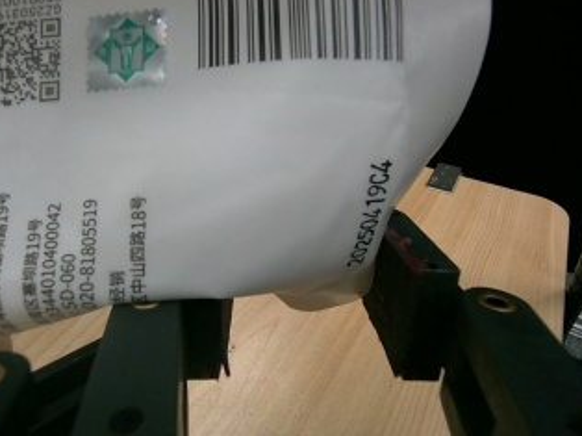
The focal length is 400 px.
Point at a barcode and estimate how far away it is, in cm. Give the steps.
Location: (258, 25)
Opposite edges: (199, 29), (401, 29)
Span in pixels = 401 - 199 = 202 px
Actual span ≈ 3.2 cm
Depth = focal length · actual span / span in pixels = 400 · 3.2 / 202 = 6.3 cm
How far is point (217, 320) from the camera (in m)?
0.07
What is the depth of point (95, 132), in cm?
6.2
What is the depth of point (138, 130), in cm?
6.3
